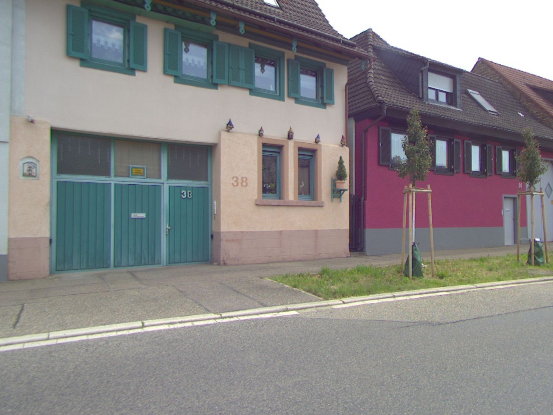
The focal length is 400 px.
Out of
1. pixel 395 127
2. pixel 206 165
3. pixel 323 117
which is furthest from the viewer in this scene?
pixel 395 127

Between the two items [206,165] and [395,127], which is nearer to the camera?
[206,165]

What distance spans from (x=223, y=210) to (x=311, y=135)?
3581 mm

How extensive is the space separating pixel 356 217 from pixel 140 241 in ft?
21.3

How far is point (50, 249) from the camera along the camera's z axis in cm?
855

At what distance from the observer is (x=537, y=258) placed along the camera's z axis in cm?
1020

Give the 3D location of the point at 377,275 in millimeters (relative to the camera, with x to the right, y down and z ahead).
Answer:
(2084, 1350, 8207)

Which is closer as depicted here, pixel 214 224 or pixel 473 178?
pixel 214 224

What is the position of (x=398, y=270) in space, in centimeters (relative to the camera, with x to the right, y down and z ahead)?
(275, 136, 895)

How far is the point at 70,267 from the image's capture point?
8.73 metres

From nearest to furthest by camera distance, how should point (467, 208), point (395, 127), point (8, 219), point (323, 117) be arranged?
point (8, 219) → point (323, 117) → point (395, 127) → point (467, 208)

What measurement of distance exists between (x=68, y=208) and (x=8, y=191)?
114 cm

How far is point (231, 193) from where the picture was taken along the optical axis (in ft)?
33.4

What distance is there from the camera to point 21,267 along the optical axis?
7962mm

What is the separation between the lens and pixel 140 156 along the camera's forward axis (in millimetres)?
9601

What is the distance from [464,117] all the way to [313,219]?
7.00 m

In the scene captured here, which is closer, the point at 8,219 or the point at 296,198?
the point at 8,219

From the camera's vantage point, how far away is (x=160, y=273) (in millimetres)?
8259

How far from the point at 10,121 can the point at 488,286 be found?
376 inches

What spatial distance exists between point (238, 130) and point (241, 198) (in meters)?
1.69

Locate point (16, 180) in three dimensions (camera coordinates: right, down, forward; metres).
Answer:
(-5.04, -0.50, 7.94)

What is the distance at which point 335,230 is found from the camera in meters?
11.9

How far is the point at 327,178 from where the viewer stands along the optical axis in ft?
38.5
